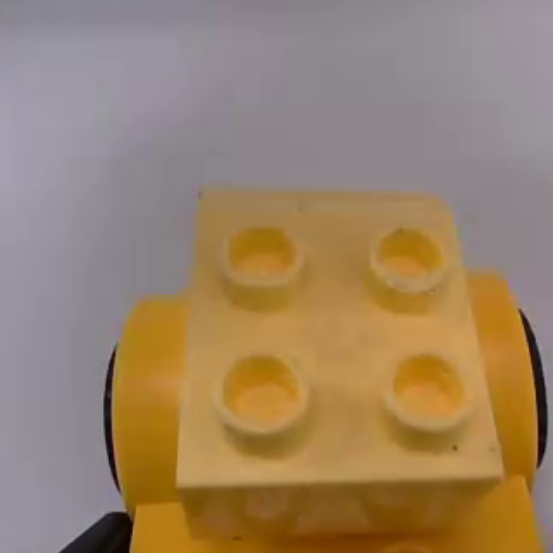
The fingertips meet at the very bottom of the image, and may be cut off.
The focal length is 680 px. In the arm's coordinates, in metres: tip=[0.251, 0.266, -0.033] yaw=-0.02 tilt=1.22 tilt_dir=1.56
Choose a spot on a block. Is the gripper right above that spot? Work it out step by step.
Block: at (336, 407)
Where the gripper would land: (350, 550)
Error right in the picture: about 0.000 m
Error up in the picture: about 0.002 m
Picture right, in the arm's axes = (cos(yaw), sin(yaw)) = (cos(-0.02), sin(-0.02)) = (1.000, -0.020)
Picture up, in the arm's axes = (-sin(yaw), cos(yaw)) = (0.020, 1.000)
Move = error right * picture right + error up * picture up = 0.000 * (1.000, -0.020) + 0.002 * (0.020, 1.000) = (0.000, 0.002) m
New position = tip + move = (0.251, 0.266) + (0.000, 0.002) = (0.251, 0.268) m
Length of the move = sqrt(0.000^2 + 0.002^2) = 0.002 m
Lined up (within 0.02 m)? 0.002 < 0.02, so yes
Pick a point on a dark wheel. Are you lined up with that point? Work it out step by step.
Dark wheel: at (107, 402)
Where the gripper would land: (350, 550)
Error right in the picture: about -0.034 m
Error up in the picture: about 0.016 m
Picture right, in the arm's axes = (cos(yaw), sin(yaw)) = (cos(-0.02), sin(-0.02)) = (1.000, -0.020)
Picture up, in the arm's axes = (-sin(yaw), cos(yaw)) = (0.020, 1.000)
Move = error right * picture right + error up * picture up = -0.034 * (1.000, -0.020) + 0.016 * (0.020, 1.000) = (-0.034, 0.017) m
New position = tip + move = (0.251, 0.266) + (-0.034, 0.017) = (0.217, 0.283) m
Length of the move = sqrt((-0.034)^2 + 0.017^2) = 0.038 m
Lined up (within 0.02 m)? 0.038 >= 0.02, so no
